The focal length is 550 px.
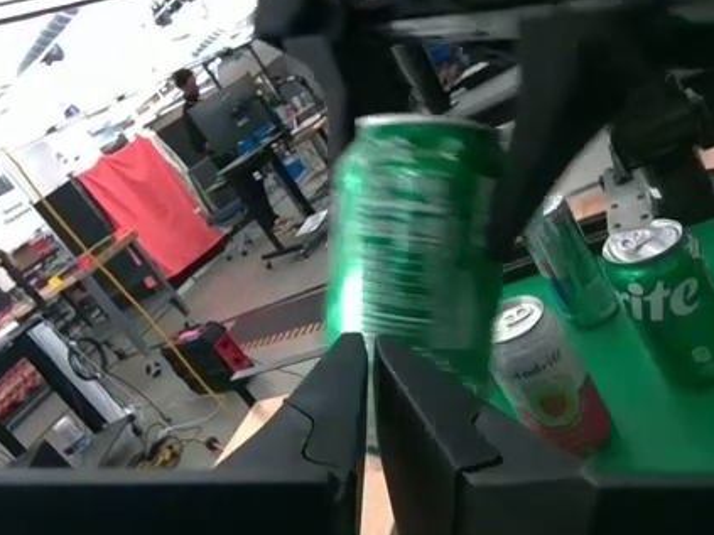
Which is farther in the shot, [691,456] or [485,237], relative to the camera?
[691,456]

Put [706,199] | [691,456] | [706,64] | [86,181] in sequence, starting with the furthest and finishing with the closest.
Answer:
[86,181], [706,199], [691,456], [706,64]

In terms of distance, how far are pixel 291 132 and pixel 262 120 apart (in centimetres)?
30.1

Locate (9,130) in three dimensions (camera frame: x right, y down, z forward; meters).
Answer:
(-3.109, -1.223, 4.631)

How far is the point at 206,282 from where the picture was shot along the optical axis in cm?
538.5

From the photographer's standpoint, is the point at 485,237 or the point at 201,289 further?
the point at 201,289

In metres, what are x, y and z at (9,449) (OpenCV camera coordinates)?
(-1.855, 0.973, 2.777)

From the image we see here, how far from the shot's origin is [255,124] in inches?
168.17

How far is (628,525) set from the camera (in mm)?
37

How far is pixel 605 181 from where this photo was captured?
0.793 m

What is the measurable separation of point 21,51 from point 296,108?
99.55 inches

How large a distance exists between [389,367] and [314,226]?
4.500 metres

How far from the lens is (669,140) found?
0.576m

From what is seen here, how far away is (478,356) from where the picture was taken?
198 mm

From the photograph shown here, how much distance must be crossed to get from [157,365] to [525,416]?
3.976 meters

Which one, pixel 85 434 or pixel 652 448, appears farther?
pixel 85 434

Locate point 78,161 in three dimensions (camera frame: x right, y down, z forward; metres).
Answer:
(-2.617, -0.999, 4.929)

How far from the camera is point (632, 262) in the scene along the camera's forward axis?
410 millimetres

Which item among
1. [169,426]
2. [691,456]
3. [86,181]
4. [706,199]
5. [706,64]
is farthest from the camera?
[86,181]

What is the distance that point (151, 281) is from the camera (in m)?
4.511

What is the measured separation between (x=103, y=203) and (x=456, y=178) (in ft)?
17.968

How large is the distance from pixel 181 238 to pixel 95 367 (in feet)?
7.610

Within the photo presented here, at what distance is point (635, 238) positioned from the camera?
0.427 m
